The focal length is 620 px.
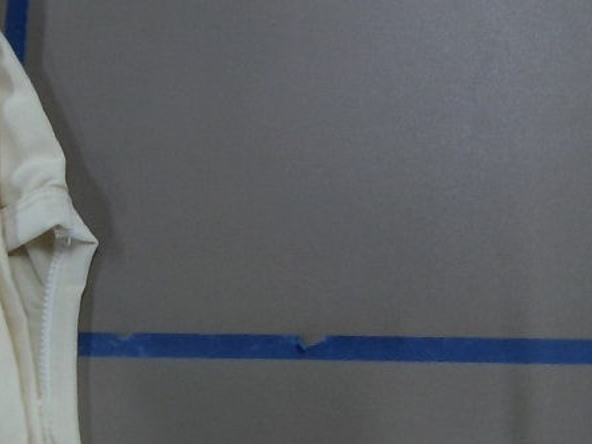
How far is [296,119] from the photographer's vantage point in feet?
0.869

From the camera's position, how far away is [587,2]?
26.3 cm

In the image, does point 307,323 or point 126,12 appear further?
point 126,12

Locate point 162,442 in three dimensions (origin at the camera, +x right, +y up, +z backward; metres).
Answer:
(-0.054, -0.089, -0.245)

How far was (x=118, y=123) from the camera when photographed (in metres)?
0.272

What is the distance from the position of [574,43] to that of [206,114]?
0.519 ft

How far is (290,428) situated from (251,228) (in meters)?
0.083

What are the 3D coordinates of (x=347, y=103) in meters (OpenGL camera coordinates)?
(0.022, 0.050, -0.264)

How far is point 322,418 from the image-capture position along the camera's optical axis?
0.791 feet

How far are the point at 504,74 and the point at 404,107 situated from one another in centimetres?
4.4

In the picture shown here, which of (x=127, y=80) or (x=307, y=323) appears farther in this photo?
(x=127, y=80)

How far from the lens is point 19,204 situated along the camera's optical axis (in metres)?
0.260

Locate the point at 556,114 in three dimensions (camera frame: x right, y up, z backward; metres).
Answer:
(0.108, 0.045, -0.256)

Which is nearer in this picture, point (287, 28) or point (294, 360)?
point (294, 360)

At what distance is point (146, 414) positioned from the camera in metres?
0.248

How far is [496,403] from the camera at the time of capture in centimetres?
23.6

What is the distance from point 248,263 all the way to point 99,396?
82 millimetres

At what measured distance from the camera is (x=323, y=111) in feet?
0.868

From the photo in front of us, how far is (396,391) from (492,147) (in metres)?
0.107

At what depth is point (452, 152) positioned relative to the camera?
25.7 cm

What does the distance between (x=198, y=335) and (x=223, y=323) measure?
11 mm
